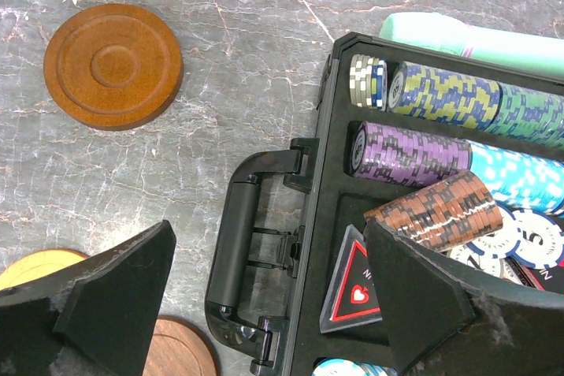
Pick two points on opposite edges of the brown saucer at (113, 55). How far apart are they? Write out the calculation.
True size ≈ 11.0 cm
Edge pixels: (44, 67), (182, 67)
Size in the image = 182 − 44 = 138 px
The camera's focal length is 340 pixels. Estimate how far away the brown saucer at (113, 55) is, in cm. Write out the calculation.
Distance = focal length × true size / size in the image = 340 × 11.0 / 138 = 27.1 cm
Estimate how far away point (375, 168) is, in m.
0.220
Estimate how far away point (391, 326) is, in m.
0.119
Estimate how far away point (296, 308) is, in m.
0.208
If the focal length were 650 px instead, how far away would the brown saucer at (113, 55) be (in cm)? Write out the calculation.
Distance = focal length × true size / size in the image = 650 × 11.0 / 138 = 51.8 cm
